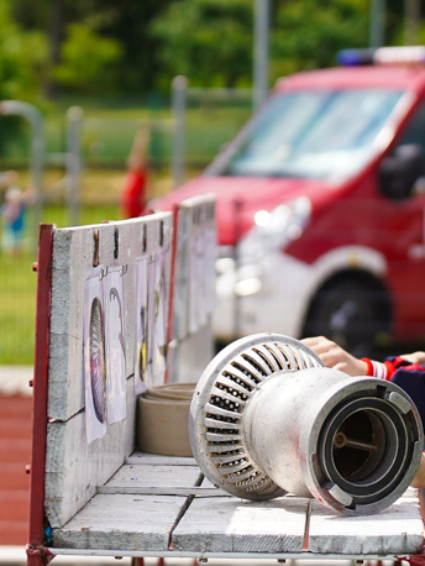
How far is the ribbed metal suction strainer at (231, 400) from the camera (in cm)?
597.3
